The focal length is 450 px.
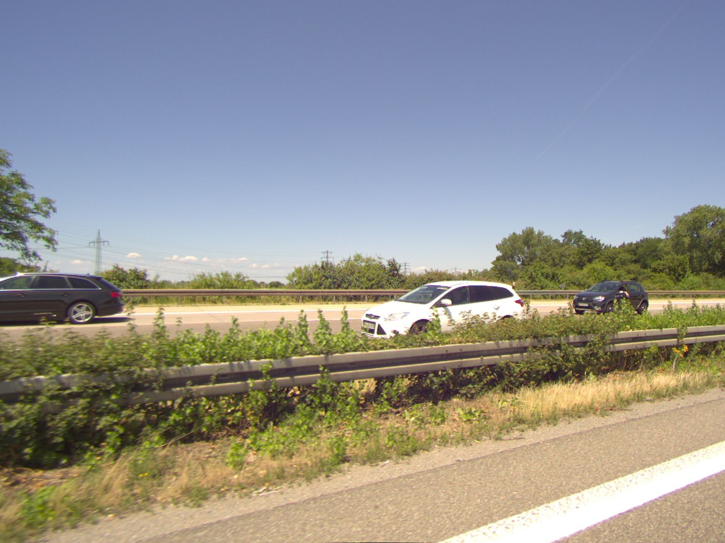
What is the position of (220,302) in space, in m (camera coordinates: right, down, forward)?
(-6.64, 1.38, 21.30)

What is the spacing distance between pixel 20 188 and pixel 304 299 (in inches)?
551

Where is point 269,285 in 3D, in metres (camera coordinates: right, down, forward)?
(-5.40, 0.79, 26.42)

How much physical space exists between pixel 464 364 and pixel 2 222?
2483 centimetres

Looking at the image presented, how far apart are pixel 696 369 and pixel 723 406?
2146mm

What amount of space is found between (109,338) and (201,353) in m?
0.75

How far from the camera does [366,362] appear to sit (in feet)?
16.0

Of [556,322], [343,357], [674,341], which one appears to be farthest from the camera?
[674,341]

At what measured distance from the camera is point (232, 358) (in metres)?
4.24

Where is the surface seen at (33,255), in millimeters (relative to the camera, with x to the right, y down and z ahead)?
(-15898, -759, 22323)

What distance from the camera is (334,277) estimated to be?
27.9m

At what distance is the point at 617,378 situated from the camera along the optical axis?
19.8 feet

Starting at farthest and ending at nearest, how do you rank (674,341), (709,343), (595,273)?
(595,273)
(709,343)
(674,341)

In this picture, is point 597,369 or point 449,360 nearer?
point 449,360

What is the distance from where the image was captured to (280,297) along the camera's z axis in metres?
25.4

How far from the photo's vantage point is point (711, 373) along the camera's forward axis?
676 cm

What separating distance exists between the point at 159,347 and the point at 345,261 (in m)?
25.5

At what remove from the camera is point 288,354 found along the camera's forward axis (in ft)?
14.5

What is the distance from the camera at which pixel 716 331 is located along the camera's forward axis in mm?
8543

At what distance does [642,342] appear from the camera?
24.3ft

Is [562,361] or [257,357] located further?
[562,361]

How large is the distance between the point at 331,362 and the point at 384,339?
76 centimetres
